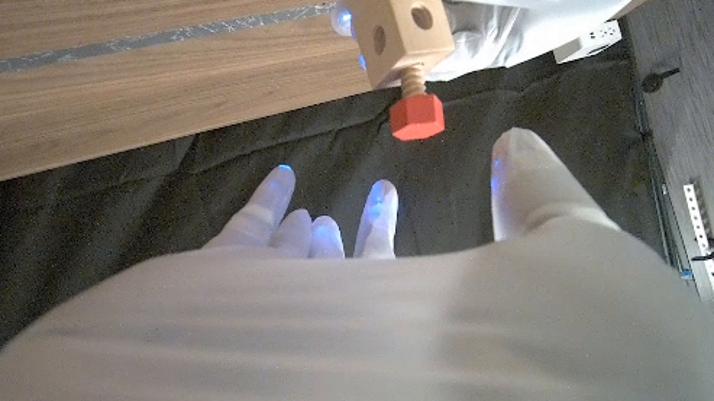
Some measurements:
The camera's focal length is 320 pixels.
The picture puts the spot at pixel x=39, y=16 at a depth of 27 centimeters.
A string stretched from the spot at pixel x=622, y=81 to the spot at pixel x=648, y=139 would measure 17 centimeters.
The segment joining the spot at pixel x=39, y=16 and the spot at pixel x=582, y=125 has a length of 104 centimeters.
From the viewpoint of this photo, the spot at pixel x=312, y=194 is 62 centimeters away.
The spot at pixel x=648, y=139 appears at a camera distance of 94 centimeters.
